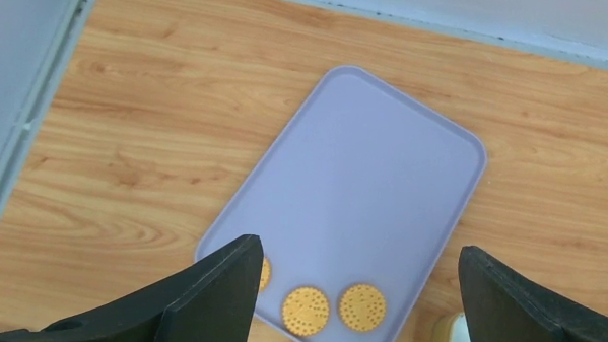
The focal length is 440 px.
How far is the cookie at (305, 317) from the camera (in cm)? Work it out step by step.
Actual span ≈ 4.6 cm
Opposite edges: (305, 287), (305, 335)
Apparent span = 335 − 287 = 48 px
Distance from the camera = focal length × actual span ÷ apparent span = 440 × 4.6 ÷ 48 = 42.2 cm
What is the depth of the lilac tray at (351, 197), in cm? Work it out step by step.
Actual span ≈ 30.6 cm
Opposite edges: (275, 327), (412, 99)
Apparent span = √((412 − 275)² + (327 − 99)²) = 266 px
Distance from the camera = focal length × actual span ÷ apparent span = 440 × 30.6 ÷ 266 = 50.6 cm
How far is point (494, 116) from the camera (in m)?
0.56
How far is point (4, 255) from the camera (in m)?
0.43
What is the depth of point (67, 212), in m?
0.45
